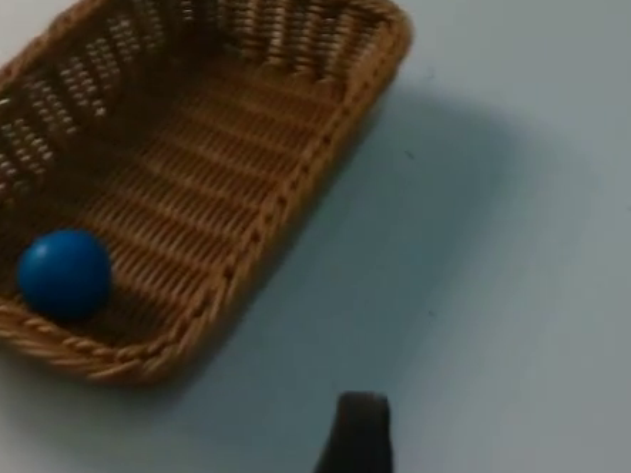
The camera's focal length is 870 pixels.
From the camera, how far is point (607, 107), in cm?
about 57.4 cm
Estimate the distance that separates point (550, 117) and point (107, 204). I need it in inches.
about 11.3 in
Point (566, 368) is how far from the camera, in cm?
about 44.6 cm
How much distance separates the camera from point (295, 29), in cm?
about 56.5 cm
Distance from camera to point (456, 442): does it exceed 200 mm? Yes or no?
yes
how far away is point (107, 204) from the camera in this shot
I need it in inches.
about 19.9 in
